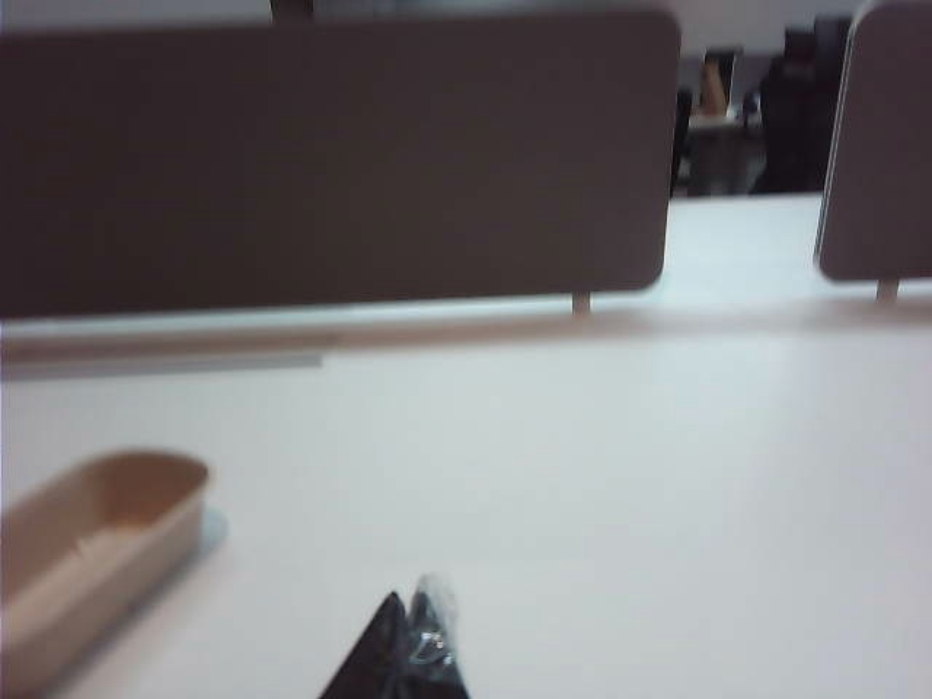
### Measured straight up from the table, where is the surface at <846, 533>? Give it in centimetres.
0.0 cm.

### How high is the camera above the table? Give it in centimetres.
28.7 cm.

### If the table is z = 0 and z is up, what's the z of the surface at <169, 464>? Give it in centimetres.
4.2 cm.

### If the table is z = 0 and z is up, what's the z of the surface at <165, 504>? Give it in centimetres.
1.6 cm.

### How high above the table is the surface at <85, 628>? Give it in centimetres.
2.1 cm.

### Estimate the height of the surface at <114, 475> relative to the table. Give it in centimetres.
3.6 cm.

